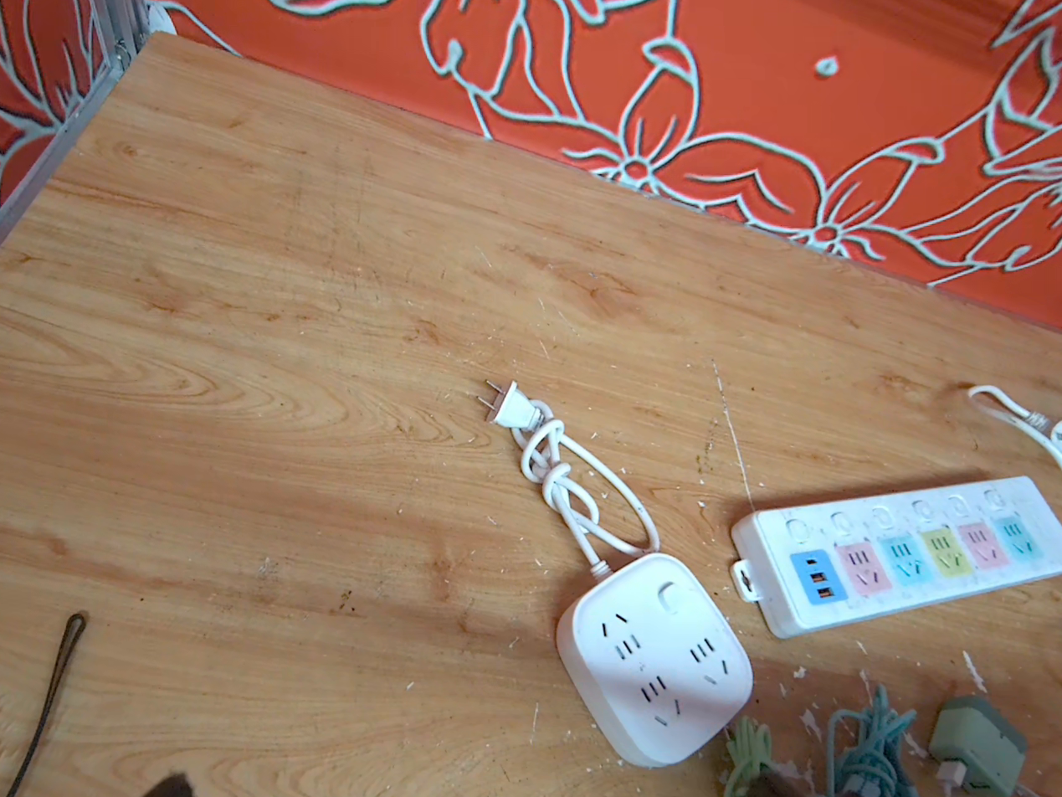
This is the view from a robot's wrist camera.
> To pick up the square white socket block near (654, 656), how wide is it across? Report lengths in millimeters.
102 millimeters.
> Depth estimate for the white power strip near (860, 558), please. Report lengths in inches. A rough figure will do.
16 inches.
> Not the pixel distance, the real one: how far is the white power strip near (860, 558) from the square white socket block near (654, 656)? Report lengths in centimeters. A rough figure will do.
19 centimeters.
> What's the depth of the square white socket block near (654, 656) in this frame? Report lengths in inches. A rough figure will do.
13 inches.
